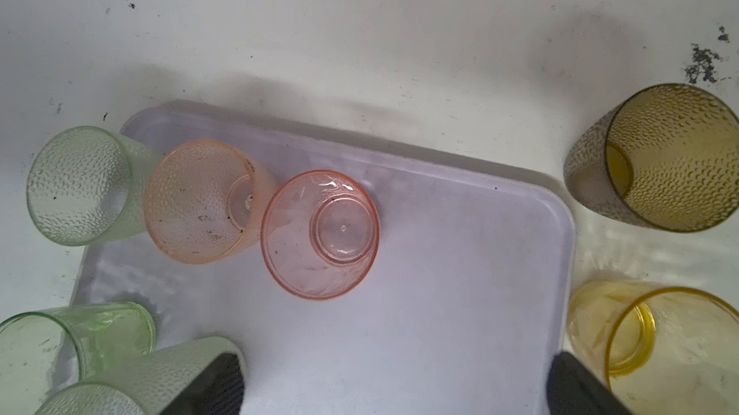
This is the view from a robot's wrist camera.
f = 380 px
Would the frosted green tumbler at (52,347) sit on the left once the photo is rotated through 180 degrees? no
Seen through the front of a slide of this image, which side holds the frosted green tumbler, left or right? left
